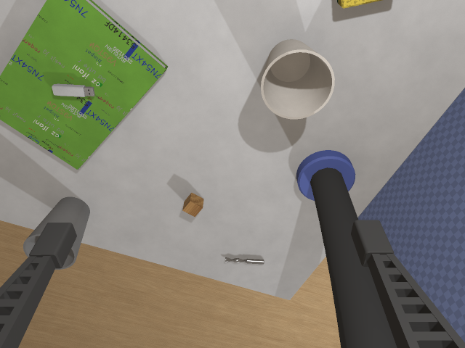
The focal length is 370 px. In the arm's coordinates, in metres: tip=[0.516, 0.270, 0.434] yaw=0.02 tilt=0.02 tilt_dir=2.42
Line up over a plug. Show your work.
Plug: at (73, 90)
Where the gripper would land: (231, 11)
Error right in the picture: about -0.214 m
Error up in the picture: about -0.092 m
Picture right, in the arm's axes = (cos(yaw), sin(yaw)) = (cos(0.02), sin(0.02)) = (1.000, 0.020)
Picture up, in the arm's axes = (-sin(yaw), cos(yaw)) = (-0.020, 1.000)
Move = error right * picture right + error up * picture up = -0.214 * (1.000, 0.020) + (-0.092) * (-0.020, 1.000) = (-0.212, -0.096) m
Target = tip + move = (0.516, 0.270) + (-0.212, -0.096) = (0.304, 0.174) m
Length of the move = sqrt((-0.212)^2 + (-0.096)^2) = 0.233 m
Lined up before the move (within 0.02 m)? 0.233 >= 0.02, so no
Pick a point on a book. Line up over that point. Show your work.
Book: at (75, 59)
Where the gripper would land: (231, 11)
Error right in the picture: about -0.204 m
Error up in the picture: about -0.053 m
Picture right, in the arm's axes = (cos(yaw), sin(yaw)) = (cos(0.02), sin(0.02)) = (1.000, 0.020)
Picture up, in the arm's axes = (-sin(yaw), cos(yaw)) = (-0.020, 1.000)
Move = error right * picture right + error up * picture up = -0.204 * (1.000, 0.020) + (-0.053) * (-0.020, 1.000) = (-0.203, -0.057) m
Target = tip + move = (0.516, 0.270) + (-0.203, -0.057) = (0.313, 0.213) m
Length of the move = sqrt((-0.203)^2 + (-0.057)^2) = 0.211 m
Lined up before the move (within 0.02 m)? 0.211 >= 0.02, so no
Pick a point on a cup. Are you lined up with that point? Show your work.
Cup: at (296, 80)
Where the gripper would land: (231, 11)
Error right in the picture: about 0.086 m
Error up in the picture: about -0.089 m
Picture right, in the arm's axes = (cos(yaw), sin(yaw)) = (cos(0.02), sin(0.02)) = (1.000, 0.020)
Picture up, in the arm's axes = (-sin(yaw), cos(yaw)) = (-0.020, 1.000)
Move = error right * picture right + error up * picture up = 0.086 * (1.000, 0.020) + (-0.089) * (-0.020, 1.000) = (0.088, -0.087) m
Target = tip + move = (0.516, 0.270) + (0.088, -0.087) = (0.604, 0.183) m
Length of the move = sqrt(0.088^2 + (-0.087)^2) = 0.124 m
Lined up (within 0.02 m)? 0.124 >= 0.02, so no
